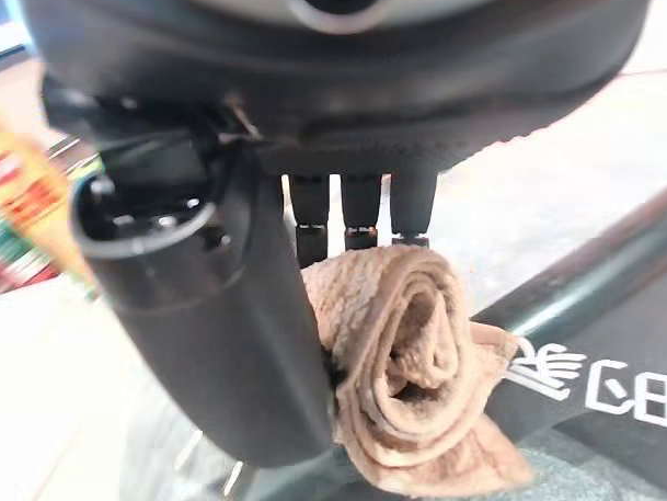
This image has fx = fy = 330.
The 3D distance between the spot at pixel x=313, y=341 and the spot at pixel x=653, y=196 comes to 0.218 metres.
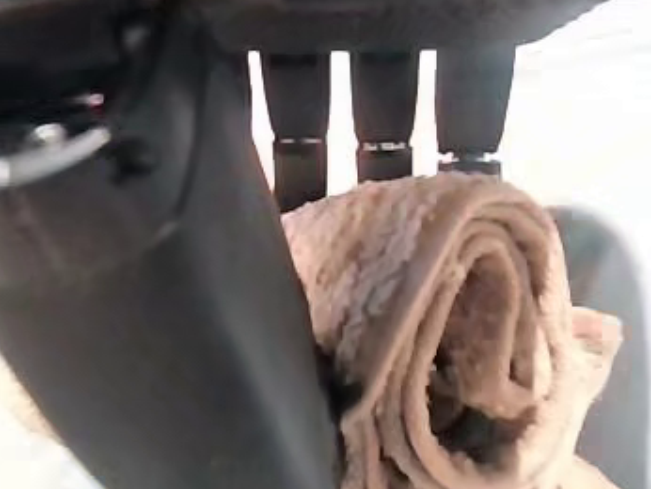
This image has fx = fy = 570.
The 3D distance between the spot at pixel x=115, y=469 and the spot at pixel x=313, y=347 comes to 0.032 metres.
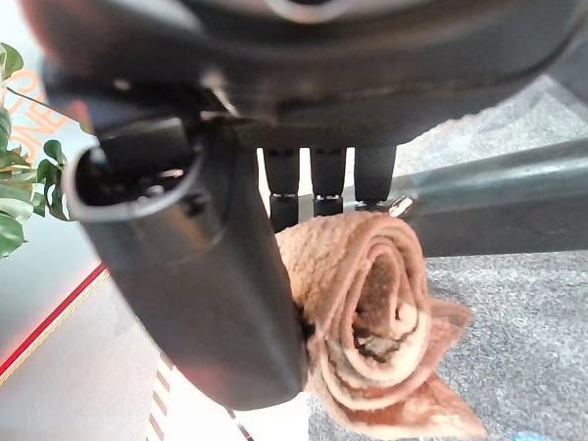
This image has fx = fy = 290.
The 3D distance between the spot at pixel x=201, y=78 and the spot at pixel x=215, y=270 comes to 0.038 metres.
